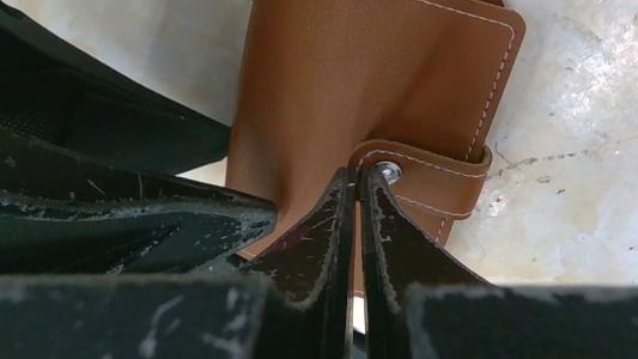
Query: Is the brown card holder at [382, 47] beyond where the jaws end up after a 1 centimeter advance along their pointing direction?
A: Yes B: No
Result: A
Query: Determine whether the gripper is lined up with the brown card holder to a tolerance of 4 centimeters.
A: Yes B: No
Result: A
